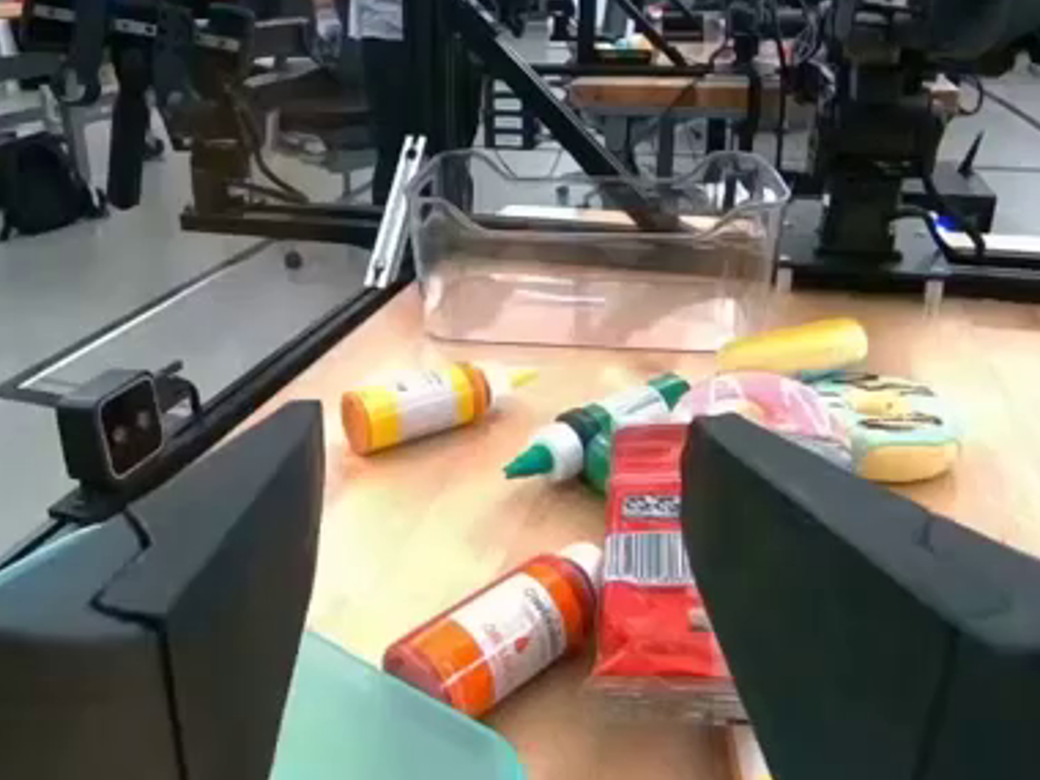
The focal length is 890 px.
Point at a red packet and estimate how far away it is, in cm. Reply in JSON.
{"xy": [652, 581], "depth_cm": 30.8}
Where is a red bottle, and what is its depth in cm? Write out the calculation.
Position in the image: (496, 619)
Opposite edges: (479, 589), (533, 677)
Size in pixels = √((533 − 479)² + (677 − 589)²) = 103 px
Physical size ≈ 3.5 cm
Distance from the camera = focal length × physical size / size in pixels = 890 × 3.5 / 103 = 30.2 cm
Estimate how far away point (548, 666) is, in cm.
33.0
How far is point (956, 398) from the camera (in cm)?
52.2
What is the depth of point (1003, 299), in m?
0.67
